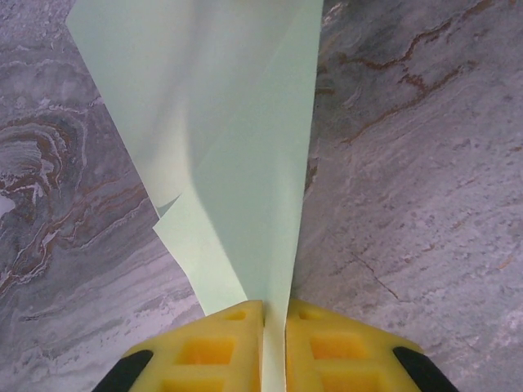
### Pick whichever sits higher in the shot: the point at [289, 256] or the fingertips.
the point at [289, 256]

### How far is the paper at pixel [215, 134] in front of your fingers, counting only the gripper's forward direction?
54 millimetres

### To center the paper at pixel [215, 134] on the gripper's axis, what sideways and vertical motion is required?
21 millimetres to the left, 40 millimetres up

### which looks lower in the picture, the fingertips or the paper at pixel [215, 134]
the fingertips

